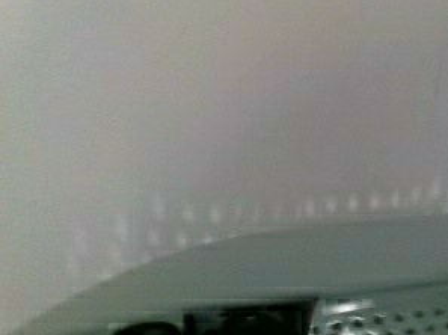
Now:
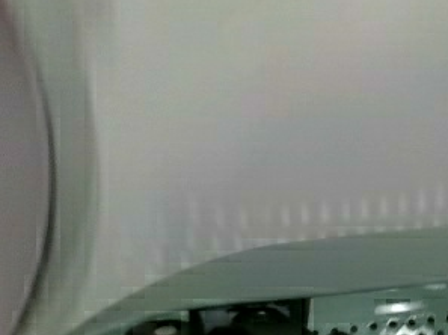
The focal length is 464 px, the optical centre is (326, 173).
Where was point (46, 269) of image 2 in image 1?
out of view
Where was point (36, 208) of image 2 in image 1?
out of view
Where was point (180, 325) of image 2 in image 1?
on the gripper
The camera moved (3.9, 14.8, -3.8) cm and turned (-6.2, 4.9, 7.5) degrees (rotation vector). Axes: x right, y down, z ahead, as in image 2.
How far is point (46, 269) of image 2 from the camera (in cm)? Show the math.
In image 1: out of view, so can't triangulate
Depth by eye ≈ 20.8 cm
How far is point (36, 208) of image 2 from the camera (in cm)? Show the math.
In image 1: out of view, so can't triangulate
Depth by eye ≈ 20.1 cm
